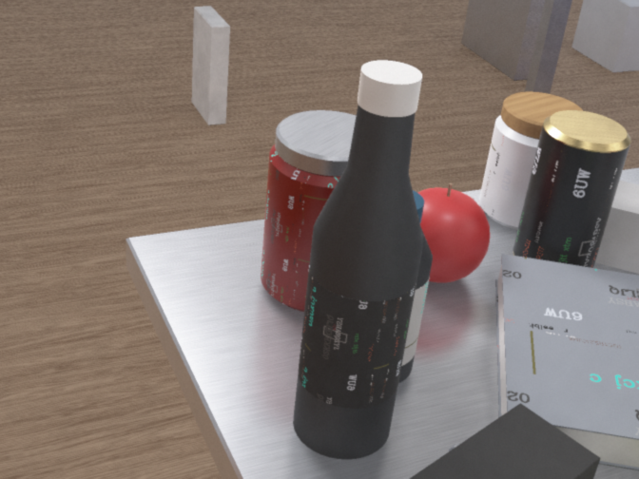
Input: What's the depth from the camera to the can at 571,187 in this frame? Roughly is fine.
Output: 69 cm
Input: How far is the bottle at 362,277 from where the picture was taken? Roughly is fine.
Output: 48 cm
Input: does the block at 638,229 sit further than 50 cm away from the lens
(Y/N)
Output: Y
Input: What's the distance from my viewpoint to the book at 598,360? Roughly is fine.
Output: 61 cm
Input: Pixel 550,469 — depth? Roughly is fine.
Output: 50 cm
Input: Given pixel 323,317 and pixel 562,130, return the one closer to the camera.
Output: Pixel 323,317
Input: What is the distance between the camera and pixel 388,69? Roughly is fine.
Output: 46 cm
